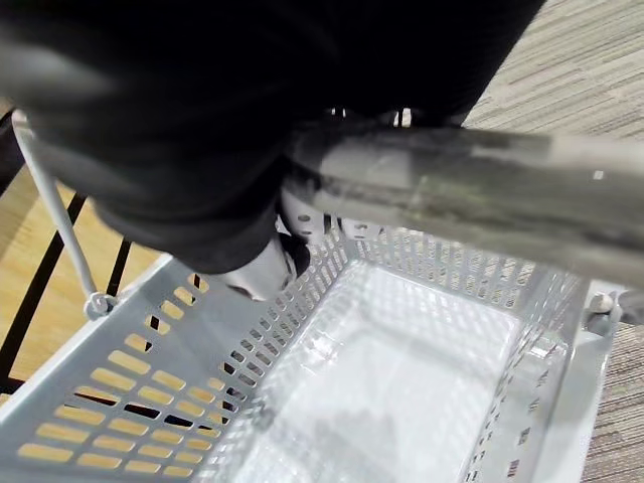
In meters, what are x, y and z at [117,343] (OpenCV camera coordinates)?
(-0.121, 0.056, 0.187)

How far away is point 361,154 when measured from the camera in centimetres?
6.5

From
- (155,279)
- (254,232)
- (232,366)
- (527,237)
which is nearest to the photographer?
(527,237)

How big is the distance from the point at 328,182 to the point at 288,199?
15 millimetres

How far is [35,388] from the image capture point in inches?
6.30

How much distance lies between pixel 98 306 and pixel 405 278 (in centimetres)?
30.8

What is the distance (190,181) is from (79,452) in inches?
8.97

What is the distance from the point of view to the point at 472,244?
0.06m

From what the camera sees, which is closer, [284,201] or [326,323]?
[284,201]

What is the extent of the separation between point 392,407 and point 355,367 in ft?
0.17

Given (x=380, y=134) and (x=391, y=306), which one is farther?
(x=391, y=306)

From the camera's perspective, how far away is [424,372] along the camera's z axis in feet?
1.01

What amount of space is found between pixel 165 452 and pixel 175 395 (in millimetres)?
51

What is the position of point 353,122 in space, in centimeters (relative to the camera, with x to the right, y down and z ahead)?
(0.9, -3.1, 7.1)

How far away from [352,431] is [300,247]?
0.852 ft

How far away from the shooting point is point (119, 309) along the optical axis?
0.19 m

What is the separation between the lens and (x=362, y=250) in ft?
1.27

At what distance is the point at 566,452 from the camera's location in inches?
4.24

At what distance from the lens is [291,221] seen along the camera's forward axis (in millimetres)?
87

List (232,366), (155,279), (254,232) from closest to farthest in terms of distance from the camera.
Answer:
(254,232) → (155,279) → (232,366)

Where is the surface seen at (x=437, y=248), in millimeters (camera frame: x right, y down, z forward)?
(128, -6, 315)

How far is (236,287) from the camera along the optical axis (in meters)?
0.10

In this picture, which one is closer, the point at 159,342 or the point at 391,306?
the point at 159,342
